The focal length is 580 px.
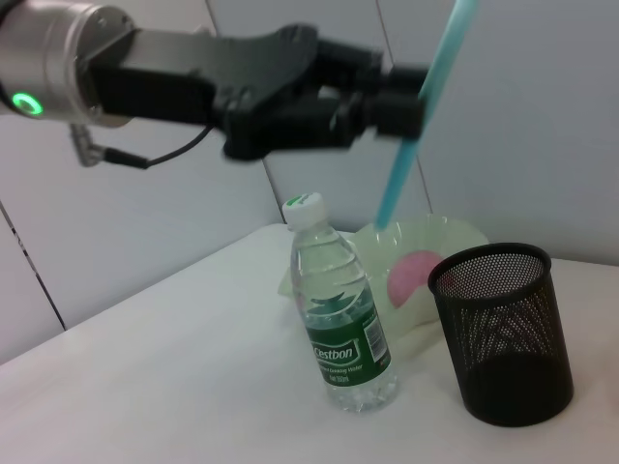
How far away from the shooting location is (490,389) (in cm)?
40.2

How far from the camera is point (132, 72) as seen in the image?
300 millimetres

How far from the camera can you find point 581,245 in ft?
1.921

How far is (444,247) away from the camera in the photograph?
0.644 meters

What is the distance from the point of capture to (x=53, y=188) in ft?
2.781

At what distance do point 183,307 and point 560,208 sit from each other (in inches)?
19.48

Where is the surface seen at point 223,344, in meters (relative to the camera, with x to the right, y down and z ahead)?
(-0.104, 0.126, 0.663)

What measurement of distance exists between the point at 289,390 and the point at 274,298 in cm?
21.6

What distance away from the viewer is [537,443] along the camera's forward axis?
38.7 centimetres

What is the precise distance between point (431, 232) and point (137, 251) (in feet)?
1.613

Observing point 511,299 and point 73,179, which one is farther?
point 73,179

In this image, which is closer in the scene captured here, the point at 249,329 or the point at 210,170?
the point at 249,329

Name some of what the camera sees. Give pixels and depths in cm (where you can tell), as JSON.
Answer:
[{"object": "pale green fruit plate", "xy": [426, 246]}, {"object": "pink peach", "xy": [415, 274], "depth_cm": 56.4}, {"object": "black mesh pen holder", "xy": [503, 333]}]

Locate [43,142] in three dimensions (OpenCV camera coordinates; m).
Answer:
(-0.384, -0.128, 0.832)

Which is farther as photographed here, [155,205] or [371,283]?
[155,205]

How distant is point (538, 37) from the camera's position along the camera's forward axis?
52.1cm

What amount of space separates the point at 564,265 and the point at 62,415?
543 millimetres

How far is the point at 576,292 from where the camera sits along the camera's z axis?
53.9cm
